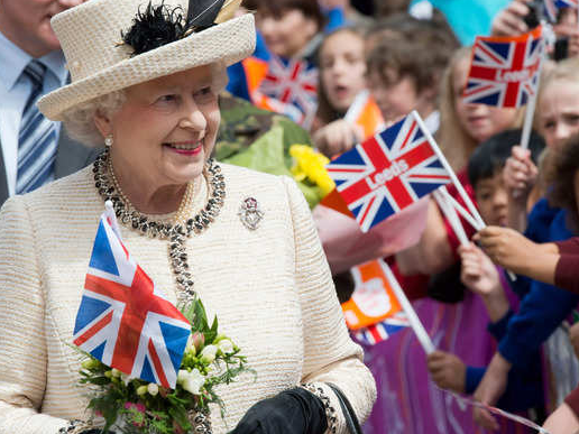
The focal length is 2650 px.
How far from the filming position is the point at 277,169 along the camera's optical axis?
35.0 ft

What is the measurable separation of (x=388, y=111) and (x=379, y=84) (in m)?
0.17

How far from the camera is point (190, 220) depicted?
7094 millimetres

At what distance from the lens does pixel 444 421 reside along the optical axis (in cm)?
1257

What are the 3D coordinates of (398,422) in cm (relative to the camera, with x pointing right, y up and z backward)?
(55, -103, -1329)

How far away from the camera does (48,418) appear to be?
668 centimetres

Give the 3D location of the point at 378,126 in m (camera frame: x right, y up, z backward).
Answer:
(0.53, 0.54, -15.82)

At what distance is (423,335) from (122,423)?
18.2 ft

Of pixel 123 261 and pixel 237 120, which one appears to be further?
pixel 237 120

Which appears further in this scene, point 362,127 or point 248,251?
point 362,127

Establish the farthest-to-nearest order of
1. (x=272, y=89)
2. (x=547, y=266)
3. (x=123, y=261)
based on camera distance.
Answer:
1. (x=272, y=89)
2. (x=547, y=266)
3. (x=123, y=261)

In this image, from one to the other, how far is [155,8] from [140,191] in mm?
552

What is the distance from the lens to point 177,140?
6.85 m

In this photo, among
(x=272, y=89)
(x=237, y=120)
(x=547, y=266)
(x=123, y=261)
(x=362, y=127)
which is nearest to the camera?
(x=123, y=261)

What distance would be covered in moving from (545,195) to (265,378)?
4479mm

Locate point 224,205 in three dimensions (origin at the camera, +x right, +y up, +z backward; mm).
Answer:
(-174, 30, -7172)

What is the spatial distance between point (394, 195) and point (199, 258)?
13.1 feet

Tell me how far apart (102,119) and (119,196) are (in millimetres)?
213

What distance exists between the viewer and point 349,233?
11422 mm

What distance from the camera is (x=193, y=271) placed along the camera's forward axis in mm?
6953

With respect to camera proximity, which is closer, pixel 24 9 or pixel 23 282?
pixel 23 282

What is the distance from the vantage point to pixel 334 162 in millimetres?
10821

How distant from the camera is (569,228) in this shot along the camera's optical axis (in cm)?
1073
